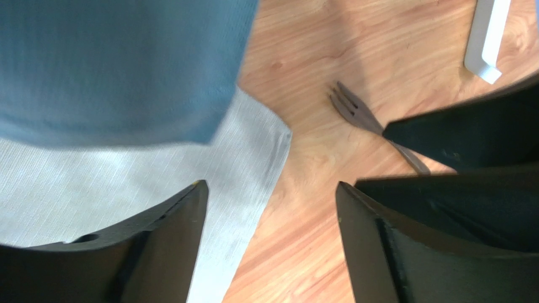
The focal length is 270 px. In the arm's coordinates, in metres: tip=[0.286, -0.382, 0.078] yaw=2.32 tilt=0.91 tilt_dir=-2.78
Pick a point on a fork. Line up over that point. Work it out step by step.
Fork: at (352, 108)
Spot straight below the gripper: (234, 174)
Error right in the picture ≈ 0.108 m
Error up in the picture ≈ 0.056 m
Picture right, in the arm's axes = (cos(yaw), sin(yaw)) = (cos(2.32), sin(2.32)) = (-0.681, 0.732)
Picture up, in the arm's axes = (-sin(yaw), cos(yaw)) = (-0.732, -0.681)
Move = error right × picture right + error up × picture up = 0.108 × (-0.681, 0.732) + 0.056 × (-0.732, -0.681) = (-0.115, 0.041) m
Goal = tip + move = (0.286, -0.382) + (-0.115, 0.041) = (0.171, -0.341) m
Distance to move = √((-0.115)² + 0.041²) = 0.122 m
Already lined up (within 0.02 m)? 0.122 ≥ 0.02, so no
